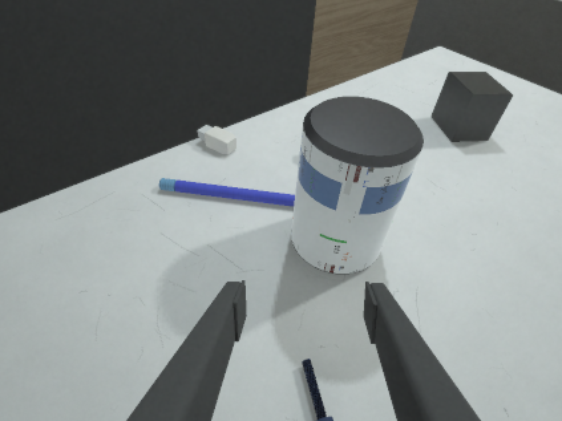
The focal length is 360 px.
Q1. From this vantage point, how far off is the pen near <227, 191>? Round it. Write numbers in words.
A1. Thirty-one centimetres.

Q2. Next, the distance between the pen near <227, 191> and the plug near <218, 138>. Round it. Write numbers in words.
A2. Seven centimetres.

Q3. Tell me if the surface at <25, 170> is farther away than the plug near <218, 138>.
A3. Yes.

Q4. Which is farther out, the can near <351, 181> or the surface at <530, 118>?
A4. The surface at <530, 118>.

